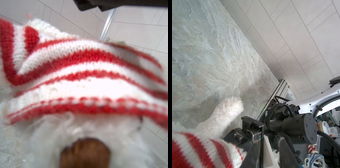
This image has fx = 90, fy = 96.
If the gripper moves 3.6 centimetres in the direction it points, is it still short of the teddy bear near (229, 113), or not?
Yes
Sideways adjustment for the teddy bear near (229, 113)? I need it in centimeters.
Left by 7.6 centimetres
